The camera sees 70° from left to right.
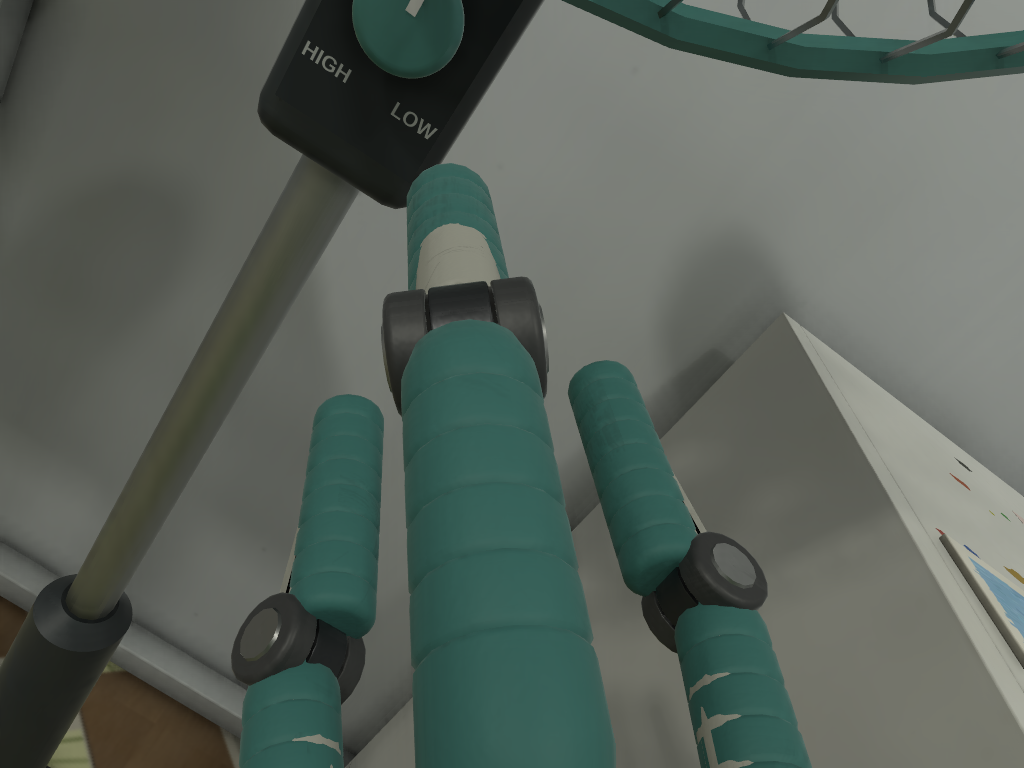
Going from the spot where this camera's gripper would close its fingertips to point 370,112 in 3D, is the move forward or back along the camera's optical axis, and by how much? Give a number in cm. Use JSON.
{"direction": "forward", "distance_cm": 10.5}

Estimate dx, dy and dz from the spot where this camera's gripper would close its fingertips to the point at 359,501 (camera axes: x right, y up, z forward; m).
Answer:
(-0.019, -0.021, -0.006)

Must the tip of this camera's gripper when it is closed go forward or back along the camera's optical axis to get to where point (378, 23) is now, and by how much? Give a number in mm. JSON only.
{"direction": "forward", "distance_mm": 76}

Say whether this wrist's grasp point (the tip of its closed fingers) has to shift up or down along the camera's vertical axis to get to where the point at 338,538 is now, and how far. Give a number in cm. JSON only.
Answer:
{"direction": "down", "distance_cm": 2.6}

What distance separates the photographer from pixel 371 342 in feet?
2.29

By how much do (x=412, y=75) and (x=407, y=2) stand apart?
0.02 meters

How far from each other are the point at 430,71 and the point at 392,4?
0.02 meters

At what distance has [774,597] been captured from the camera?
1.226 ft

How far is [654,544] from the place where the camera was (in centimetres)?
11.4

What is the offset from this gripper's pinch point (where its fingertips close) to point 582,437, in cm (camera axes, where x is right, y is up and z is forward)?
(2.0, -1.1, 0.7)

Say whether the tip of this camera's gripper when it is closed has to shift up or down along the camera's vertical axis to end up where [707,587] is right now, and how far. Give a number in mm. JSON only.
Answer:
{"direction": "down", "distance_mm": 31}

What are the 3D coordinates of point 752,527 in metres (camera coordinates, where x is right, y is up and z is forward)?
(0.141, -0.084, 0.432)

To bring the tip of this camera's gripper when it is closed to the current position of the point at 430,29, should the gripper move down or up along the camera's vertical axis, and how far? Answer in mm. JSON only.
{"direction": "up", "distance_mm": 100}

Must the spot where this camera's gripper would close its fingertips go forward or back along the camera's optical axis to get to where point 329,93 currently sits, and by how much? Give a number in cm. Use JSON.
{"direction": "forward", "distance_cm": 10.3}

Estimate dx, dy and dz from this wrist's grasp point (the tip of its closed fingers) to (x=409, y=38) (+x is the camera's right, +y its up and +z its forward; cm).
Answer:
(-2.2, 9.8, 7.8)

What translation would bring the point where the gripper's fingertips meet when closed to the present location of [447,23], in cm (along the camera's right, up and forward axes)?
(-1.1, 10.2, 7.6)

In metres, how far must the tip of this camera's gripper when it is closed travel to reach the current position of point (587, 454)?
0.03

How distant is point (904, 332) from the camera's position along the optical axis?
0.62 m

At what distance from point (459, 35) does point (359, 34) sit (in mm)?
29

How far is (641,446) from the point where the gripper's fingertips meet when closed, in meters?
0.03
